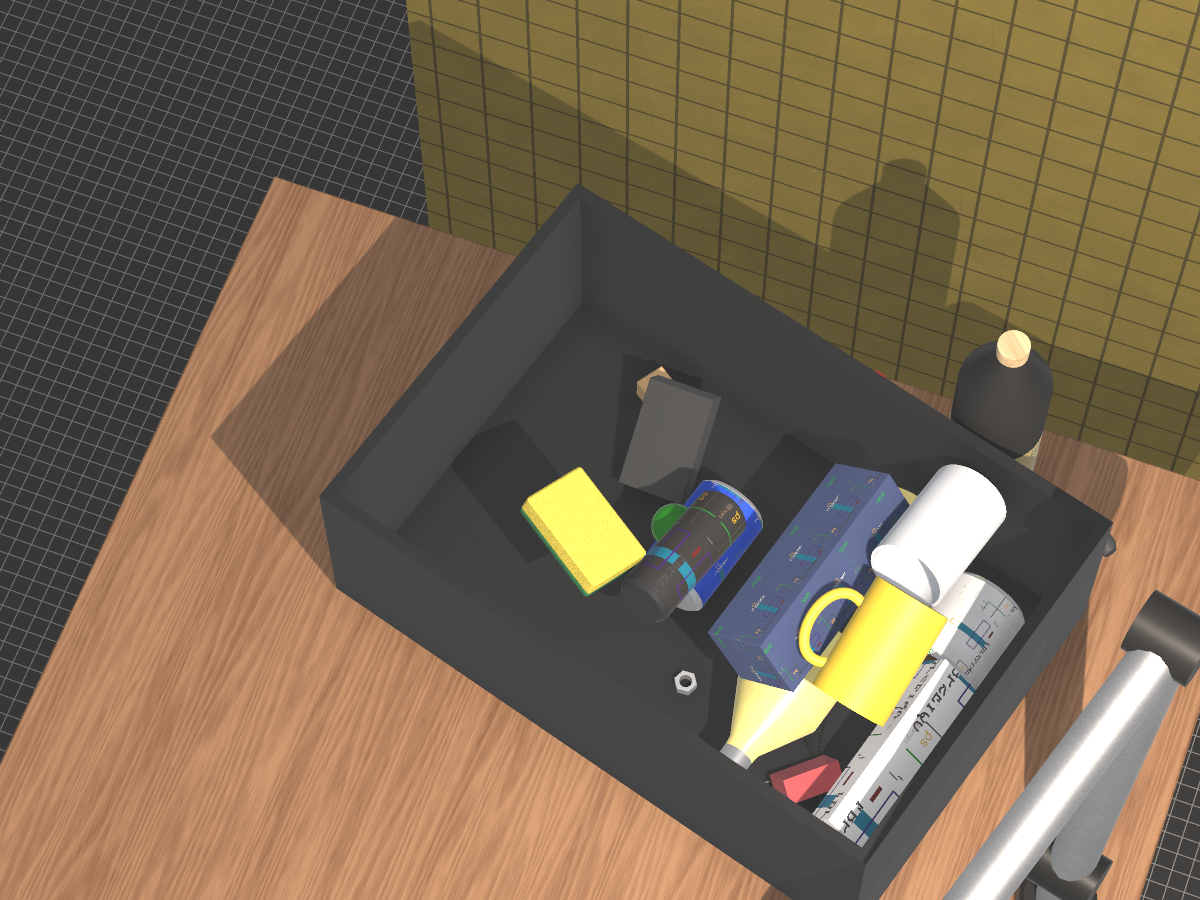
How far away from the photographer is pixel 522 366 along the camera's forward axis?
11.548 feet

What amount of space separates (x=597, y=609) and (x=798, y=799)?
281 mm

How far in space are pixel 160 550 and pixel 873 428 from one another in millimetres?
701

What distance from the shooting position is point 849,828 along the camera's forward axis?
3.211 metres

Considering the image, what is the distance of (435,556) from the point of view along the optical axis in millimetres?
3457

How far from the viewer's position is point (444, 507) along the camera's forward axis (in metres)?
3.479

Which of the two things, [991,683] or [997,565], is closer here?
[991,683]

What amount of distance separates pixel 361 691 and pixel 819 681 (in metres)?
0.470

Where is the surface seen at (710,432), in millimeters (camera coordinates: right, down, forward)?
(107, -17, 3459)

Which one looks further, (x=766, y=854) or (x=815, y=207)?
(x=815, y=207)

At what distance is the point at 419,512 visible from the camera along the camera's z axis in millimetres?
3477

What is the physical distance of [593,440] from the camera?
3.508m

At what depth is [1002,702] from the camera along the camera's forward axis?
327.8cm

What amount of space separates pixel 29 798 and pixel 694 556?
669 mm

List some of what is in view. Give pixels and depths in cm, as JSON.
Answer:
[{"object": "can", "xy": [683, 556], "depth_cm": 328.3}, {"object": "nut", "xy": [688, 677], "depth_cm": 339.8}]

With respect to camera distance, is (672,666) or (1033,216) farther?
(1033,216)

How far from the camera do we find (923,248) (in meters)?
4.043

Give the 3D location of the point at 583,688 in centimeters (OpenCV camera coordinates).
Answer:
(-1.5, 21.4, 320.6)
